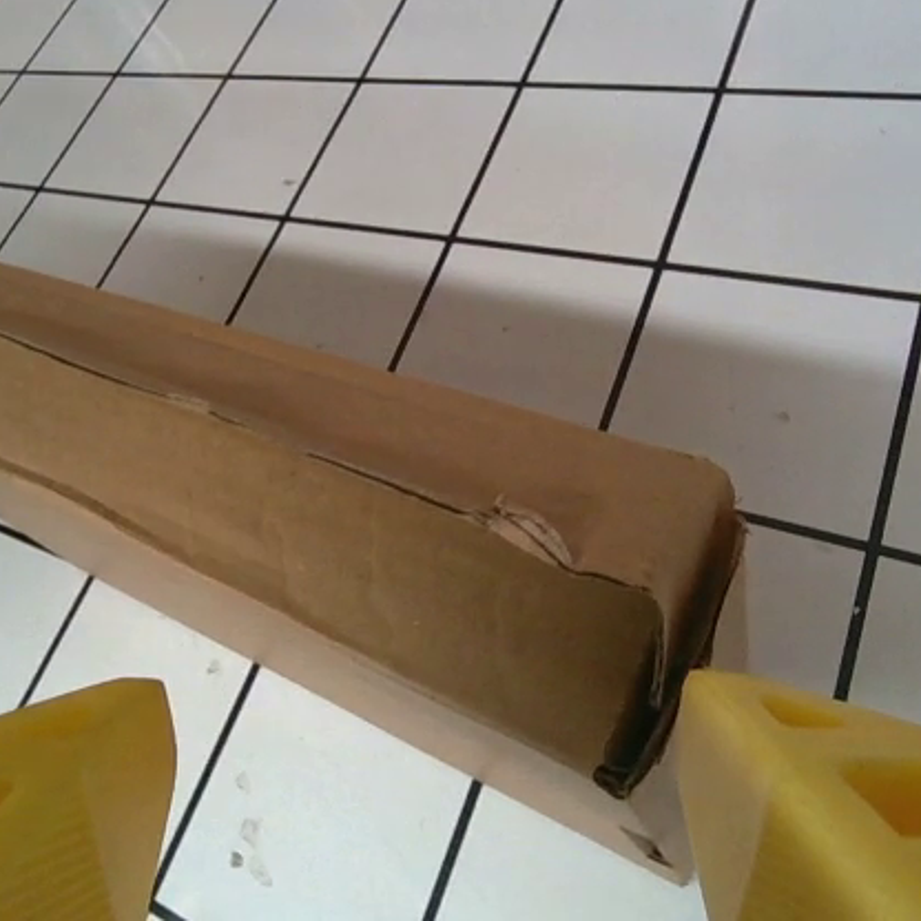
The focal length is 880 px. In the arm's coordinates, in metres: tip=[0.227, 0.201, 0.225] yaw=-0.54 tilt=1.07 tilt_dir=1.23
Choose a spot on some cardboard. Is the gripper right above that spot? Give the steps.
Cardboard: pixel (497, 578)
Going straight down, the gripper lands at: (661, 871)
Error right in the picture ≈ -0.003 m
Error up in the picture ≈ 0.032 m
Picture right, in the arm's axes = (cos(yaw), sin(yaw)) = (cos(-0.54), sin(-0.54)) = (0.858, -0.514)
Picture up, in the arm's axes = (-sin(yaw), cos(yaw)) = (0.514, 0.858)
Move = error right × picture right + error up × picture up = -0.003 × (0.858, -0.514) + 0.032 × (0.514, 0.858) = (0.014, 0.029) m
Goal = tip + move = (0.227, 0.201) + (0.014, 0.029) = (0.241, 0.230) m
Distance to move = √(0.014² + 0.029²) = 0.032 m
Lined up (within 0.02 m)? 0.032 ≥ 0.02, so no
